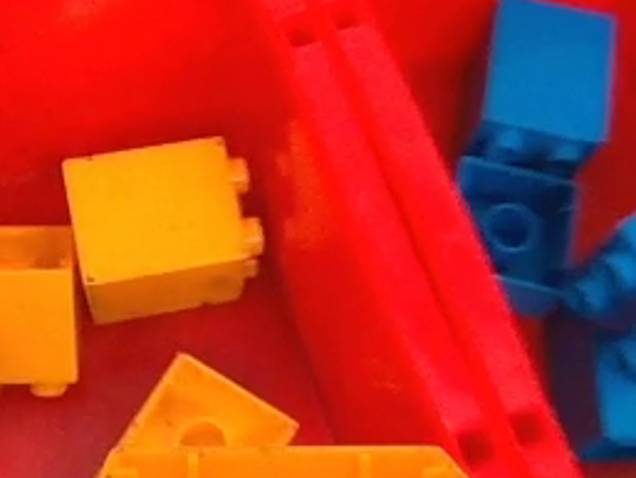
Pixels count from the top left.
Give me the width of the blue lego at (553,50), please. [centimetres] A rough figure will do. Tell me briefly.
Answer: Just about 3 centimetres.
